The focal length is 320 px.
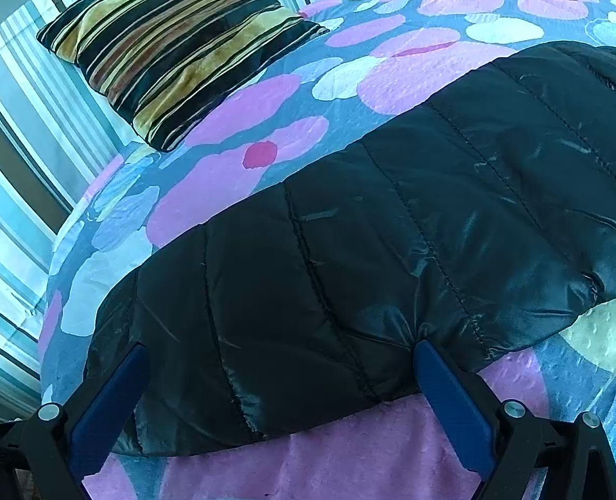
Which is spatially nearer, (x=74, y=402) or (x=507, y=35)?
(x=74, y=402)

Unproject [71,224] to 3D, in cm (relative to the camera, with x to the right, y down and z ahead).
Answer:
(-39.3, -4.5, 42.5)

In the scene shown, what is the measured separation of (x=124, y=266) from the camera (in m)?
0.22

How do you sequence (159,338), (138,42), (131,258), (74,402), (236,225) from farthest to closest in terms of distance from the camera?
(138,42)
(131,258)
(236,225)
(159,338)
(74,402)

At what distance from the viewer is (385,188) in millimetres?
139

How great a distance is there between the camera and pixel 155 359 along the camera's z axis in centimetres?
12.3

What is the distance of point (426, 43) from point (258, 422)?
37.8 centimetres

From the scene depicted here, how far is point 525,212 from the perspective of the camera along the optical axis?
10.7cm

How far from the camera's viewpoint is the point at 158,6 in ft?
1.26

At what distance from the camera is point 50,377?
6.48 inches

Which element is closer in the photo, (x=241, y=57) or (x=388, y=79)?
(x=388, y=79)

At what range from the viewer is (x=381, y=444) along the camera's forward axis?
0.298ft

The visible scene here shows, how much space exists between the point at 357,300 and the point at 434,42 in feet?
1.06

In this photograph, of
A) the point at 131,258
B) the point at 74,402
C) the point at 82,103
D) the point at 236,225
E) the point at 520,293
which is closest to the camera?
the point at 74,402

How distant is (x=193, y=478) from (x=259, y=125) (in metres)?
0.30

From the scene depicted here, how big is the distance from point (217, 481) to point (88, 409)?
0.205ft

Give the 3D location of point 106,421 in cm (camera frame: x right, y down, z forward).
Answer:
(-5.7, 4.9, 6.8)

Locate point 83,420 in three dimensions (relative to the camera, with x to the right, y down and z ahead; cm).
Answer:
(-5.6, 4.4, 5.8)

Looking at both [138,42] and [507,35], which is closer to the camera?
[507,35]

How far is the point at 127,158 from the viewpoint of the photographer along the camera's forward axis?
0.47 m

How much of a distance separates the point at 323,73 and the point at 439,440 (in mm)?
374

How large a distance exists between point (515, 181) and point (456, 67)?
0.17 m

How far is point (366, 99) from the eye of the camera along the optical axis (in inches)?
9.51
